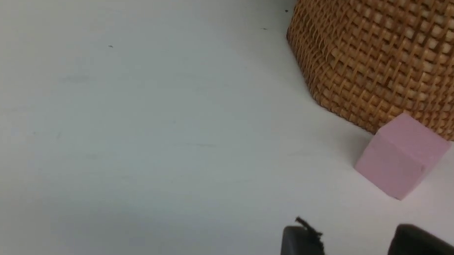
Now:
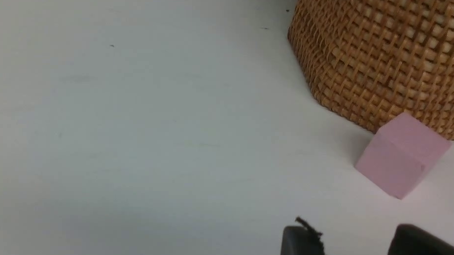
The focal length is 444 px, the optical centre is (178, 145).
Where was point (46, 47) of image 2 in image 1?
[44, 48]
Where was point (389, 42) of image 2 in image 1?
[389, 43]
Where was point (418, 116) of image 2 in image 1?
[417, 117]
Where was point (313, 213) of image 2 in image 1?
[313, 213]
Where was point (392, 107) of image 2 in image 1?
[392, 108]
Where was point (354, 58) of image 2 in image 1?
[353, 58]
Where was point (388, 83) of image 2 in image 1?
[387, 84]
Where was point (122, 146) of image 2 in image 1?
[120, 147]
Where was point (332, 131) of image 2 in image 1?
[331, 131]
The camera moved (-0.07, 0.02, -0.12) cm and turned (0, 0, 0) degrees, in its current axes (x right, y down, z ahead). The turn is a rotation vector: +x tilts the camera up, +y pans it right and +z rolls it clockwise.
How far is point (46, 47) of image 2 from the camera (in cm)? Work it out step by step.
Same point in image 1: (44, 48)
Lens distortion: small
Without the rotation = (44, 48) rotated by (0, 0, 0) degrees = (44, 48)
Shift in x = 44 - 46 = -2 px, too small to triangulate
Depth by eye ≈ 34.5 cm
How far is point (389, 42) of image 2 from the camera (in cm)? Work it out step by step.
Same point in image 1: (389, 43)
Lens distortion: small
Without the rotation = (389, 43) rotated by (0, 0, 0) degrees = (389, 43)
Shift in y = 43 - 42 = 1 px, too small to triangulate
Depth by eye ≈ 28.7 cm
